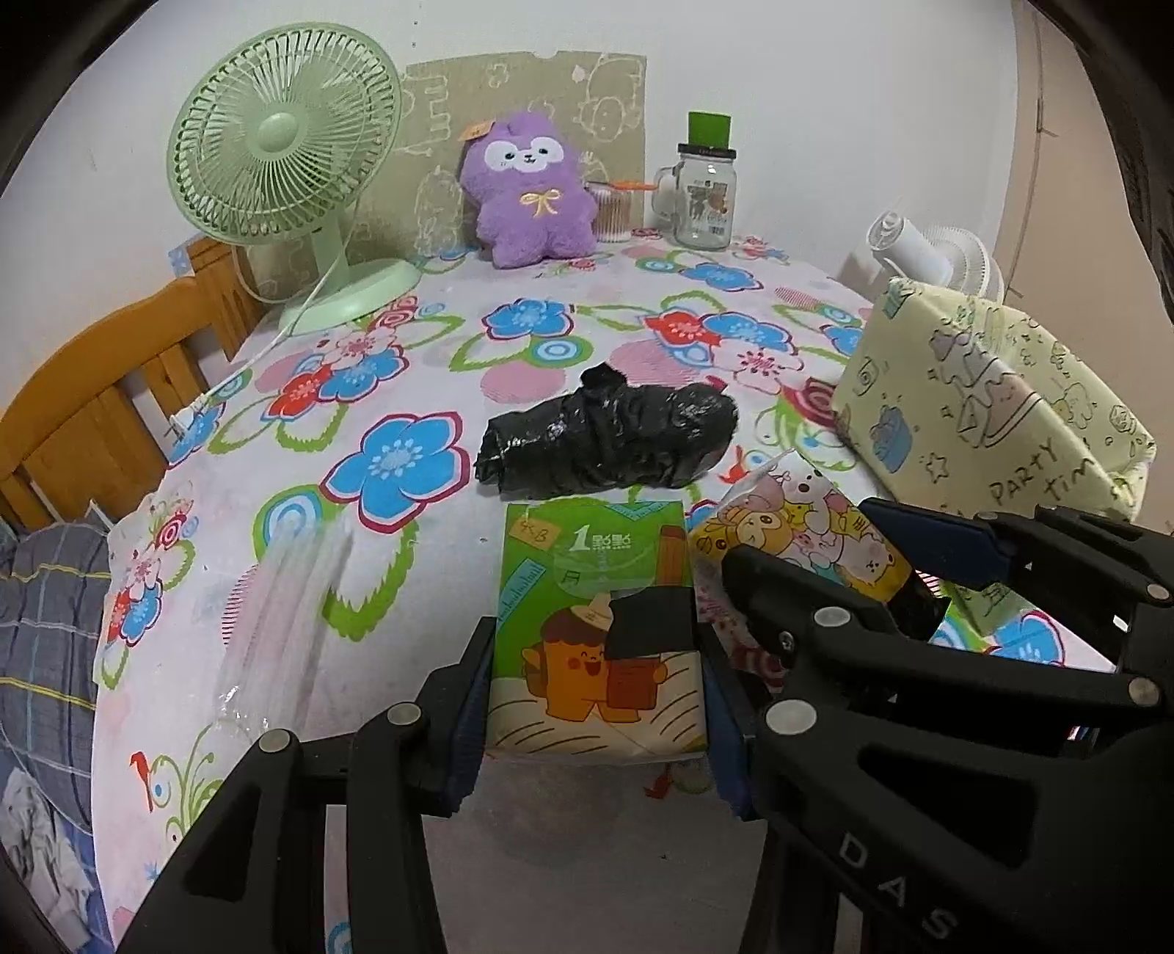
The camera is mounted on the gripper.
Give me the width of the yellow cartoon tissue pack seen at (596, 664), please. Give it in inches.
1.9 inches
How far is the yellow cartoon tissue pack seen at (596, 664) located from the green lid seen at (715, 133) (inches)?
22.6 inches
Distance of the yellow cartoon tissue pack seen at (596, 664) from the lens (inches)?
3.9 inches
